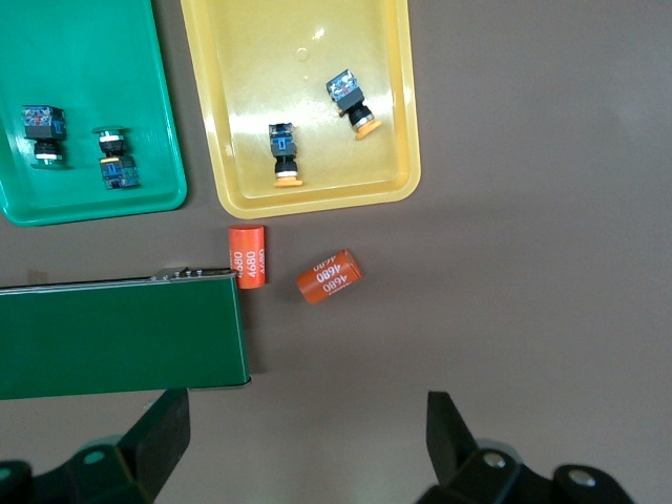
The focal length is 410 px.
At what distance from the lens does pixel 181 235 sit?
57.0 cm

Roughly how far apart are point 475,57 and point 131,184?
47.3cm

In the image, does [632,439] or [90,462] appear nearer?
[90,462]

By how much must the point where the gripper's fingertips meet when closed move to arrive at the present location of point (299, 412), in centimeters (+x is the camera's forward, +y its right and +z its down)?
(46.9, -5.0, 18.8)

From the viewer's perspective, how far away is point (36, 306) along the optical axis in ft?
1.712

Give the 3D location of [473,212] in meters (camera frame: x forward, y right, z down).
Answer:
(0.559, 0.185, -0.057)

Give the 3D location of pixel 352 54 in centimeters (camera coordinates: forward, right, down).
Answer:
(51.4, 1.7, -25.4)

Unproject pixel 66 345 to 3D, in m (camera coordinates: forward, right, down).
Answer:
(0.534, -0.361, 0.123)

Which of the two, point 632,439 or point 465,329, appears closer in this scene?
point 465,329

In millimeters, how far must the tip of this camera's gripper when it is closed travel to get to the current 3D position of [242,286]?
400

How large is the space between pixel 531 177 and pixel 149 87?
0.520 metres

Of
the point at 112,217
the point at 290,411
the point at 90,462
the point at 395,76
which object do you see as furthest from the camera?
the point at 290,411

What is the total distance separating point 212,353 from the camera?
1.768 feet

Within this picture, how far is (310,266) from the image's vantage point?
58.0 centimetres

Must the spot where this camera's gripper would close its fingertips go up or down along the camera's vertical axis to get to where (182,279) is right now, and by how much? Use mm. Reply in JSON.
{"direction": "up", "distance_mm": 26}

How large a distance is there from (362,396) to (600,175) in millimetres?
462

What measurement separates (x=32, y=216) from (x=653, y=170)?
2.776 feet

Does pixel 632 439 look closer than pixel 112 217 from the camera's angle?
No

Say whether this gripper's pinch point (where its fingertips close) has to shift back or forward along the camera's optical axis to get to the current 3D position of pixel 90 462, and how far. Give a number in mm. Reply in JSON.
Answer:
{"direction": "back", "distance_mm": 61}

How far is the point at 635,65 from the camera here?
514 mm

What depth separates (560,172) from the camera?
54.6 cm

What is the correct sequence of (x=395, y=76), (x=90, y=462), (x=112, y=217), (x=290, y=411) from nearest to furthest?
(x=90, y=462)
(x=395, y=76)
(x=112, y=217)
(x=290, y=411)

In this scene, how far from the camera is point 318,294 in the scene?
564mm

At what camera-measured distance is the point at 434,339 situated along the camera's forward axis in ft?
1.979

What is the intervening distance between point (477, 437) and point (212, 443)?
422 mm

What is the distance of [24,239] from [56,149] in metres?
0.147

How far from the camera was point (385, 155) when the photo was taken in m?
0.545
